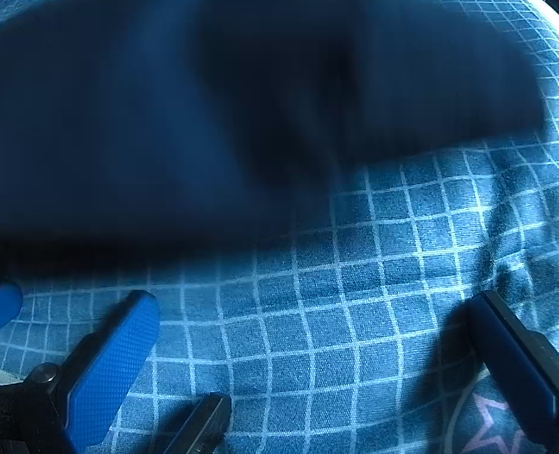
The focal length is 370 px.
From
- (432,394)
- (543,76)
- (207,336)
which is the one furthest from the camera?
(543,76)

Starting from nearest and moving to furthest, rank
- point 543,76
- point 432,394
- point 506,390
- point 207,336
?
point 506,390 → point 432,394 → point 207,336 → point 543,76

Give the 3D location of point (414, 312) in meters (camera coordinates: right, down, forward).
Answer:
(0.047, 0.031, 0.121)

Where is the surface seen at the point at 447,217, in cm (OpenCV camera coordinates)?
(6.8, -0.3, 13.7)

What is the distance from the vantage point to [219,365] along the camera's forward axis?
0.12 meters

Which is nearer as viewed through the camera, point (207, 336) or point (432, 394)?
point (432, 394)

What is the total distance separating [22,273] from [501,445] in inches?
8.71

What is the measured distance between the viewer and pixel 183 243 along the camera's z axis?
144 millimetres

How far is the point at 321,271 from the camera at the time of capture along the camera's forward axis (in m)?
0.13

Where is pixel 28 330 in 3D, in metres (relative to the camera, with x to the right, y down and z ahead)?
(-0.120, 0.051, 0.138)

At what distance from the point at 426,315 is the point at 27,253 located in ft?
0.62

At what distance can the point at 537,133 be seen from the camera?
0.15m

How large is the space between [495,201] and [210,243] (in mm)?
122

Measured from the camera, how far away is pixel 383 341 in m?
0.12

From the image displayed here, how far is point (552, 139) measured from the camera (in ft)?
0.47

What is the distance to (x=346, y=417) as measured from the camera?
105 mm

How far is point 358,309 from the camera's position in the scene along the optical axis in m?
0.12

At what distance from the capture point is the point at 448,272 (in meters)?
0.13

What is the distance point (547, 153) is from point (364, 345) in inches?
5.15

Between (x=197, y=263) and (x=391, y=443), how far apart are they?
0.10 metres

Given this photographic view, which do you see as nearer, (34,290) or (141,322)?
(141,322)

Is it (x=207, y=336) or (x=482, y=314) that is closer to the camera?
(x=482, y=314)

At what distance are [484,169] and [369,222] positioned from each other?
6.2 cm
